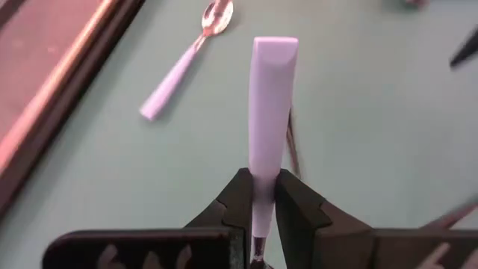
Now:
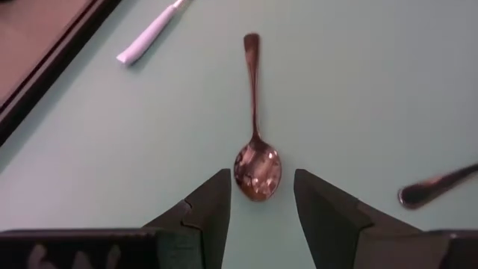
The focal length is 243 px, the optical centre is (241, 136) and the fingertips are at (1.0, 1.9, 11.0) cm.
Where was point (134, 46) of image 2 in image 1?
[157, 98]
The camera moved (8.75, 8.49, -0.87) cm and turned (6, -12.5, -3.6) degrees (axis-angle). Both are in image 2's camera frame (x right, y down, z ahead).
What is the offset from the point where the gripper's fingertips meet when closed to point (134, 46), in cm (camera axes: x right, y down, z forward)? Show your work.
In image 1: (157, 98)
Lens distortion: small
Corrected for the turn = (157, 98) rotated by (-6, 12.5, 3.6) degrees = (215, 122)
Parallax in x = 215 - 134 = 81 px
Pixels from centre = 215 - 241 = -26 px
Depth = (focal length * move right - pixels from centre * move ahead) / parallax = (243 * 8.75 - (-26) * (-0.87)) / 81 = (2126.25 - 22.62) / 81 = 2103.63 / 81 = 26.0 cm
Right of the camera ~ -11.6 cm
Down from the camera ~ -9.8 cm
From the fingertips = (right, down, depth) - fingertips = (-11.6, -9.8, 26.0) - (1.0, 1.9, 11.0) = (-12.6, -11.7, 15.0) cm
Between the fingers? no
